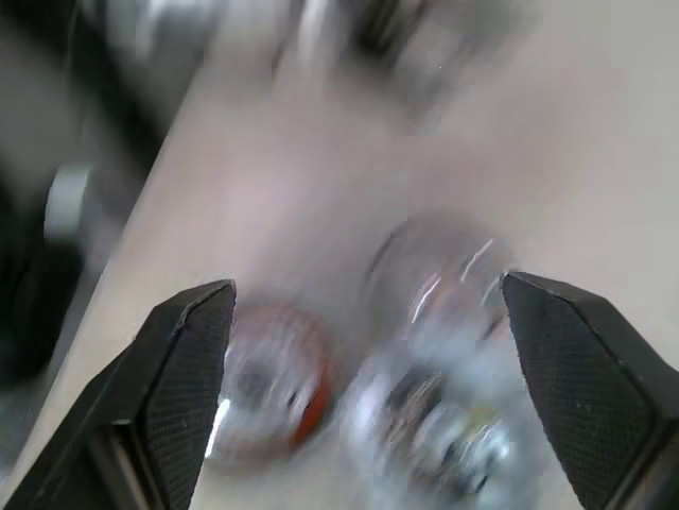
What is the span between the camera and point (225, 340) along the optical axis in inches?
3.74

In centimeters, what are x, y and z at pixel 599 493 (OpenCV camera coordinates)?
(4.2, 3.8, 6.6)

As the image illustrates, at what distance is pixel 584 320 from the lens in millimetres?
71

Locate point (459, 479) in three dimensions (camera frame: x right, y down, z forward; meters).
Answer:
(0.057, 0.103, 0.190)

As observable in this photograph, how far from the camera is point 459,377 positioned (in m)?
0.215

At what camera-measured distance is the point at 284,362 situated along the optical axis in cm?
23.6

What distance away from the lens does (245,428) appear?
0.708 feet

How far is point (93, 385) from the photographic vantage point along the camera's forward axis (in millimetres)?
63

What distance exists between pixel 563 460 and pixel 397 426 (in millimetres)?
142

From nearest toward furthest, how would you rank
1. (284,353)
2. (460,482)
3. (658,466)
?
(658,466), (460,482), (284,353)

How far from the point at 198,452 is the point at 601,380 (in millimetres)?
70

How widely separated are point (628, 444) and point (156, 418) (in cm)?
6.9

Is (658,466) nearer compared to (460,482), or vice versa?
(658,466)

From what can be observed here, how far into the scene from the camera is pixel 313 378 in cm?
23.2

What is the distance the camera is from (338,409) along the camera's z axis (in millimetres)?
230

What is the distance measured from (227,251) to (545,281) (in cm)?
22.8

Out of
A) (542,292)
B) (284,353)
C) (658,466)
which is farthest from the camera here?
(284,353)

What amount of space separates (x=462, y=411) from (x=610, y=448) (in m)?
0.150

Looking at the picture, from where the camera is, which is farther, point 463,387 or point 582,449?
point 463,387

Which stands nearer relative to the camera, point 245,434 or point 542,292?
point 542,292

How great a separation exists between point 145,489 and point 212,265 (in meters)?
0.228

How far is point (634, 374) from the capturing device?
61mm

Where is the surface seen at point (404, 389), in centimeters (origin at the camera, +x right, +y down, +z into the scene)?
(3.6, 6.9, 21.6)
